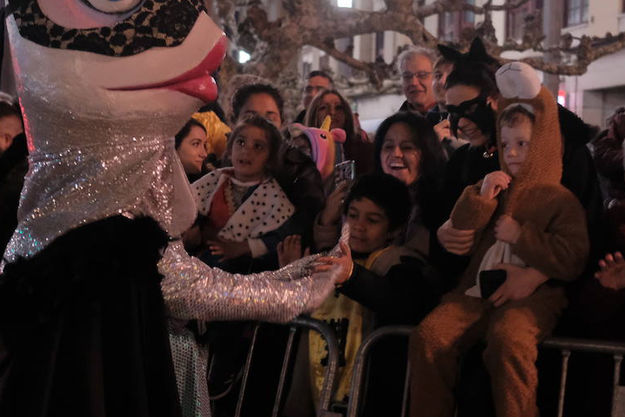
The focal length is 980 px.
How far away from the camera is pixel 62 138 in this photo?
2.91 m

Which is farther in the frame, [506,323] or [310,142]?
[310,142]

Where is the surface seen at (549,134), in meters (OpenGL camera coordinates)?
(0.93, 0.29, -3.78)

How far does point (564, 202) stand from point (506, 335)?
58cm

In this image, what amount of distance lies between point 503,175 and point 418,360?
764 mm

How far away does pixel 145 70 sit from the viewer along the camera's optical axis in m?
2.88

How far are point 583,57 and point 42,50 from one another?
12.6m

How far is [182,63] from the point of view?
9.59ft

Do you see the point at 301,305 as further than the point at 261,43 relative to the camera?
No

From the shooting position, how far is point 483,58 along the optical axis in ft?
15.4

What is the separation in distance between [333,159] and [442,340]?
231cm

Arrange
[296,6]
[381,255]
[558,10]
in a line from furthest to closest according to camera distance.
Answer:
[558,10]
[296,6]
[381,255]

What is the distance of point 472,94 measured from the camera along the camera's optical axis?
459 centimetres

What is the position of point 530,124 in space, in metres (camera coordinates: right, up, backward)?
(0.86, 0.33, -3.78)

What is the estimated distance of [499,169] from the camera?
4.11 meters

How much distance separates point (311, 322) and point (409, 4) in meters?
11.6

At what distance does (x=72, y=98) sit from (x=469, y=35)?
12042mm

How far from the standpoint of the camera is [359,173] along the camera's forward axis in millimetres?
6200

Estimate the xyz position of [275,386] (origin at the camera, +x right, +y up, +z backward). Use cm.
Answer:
(-17, -81, -454)

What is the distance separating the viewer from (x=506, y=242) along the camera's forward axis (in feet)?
12.0

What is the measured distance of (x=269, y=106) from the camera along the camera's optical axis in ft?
21.3

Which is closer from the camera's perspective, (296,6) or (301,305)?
(301,305)

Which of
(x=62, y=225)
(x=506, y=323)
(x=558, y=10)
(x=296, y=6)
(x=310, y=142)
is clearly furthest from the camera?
(x=558, y=10)
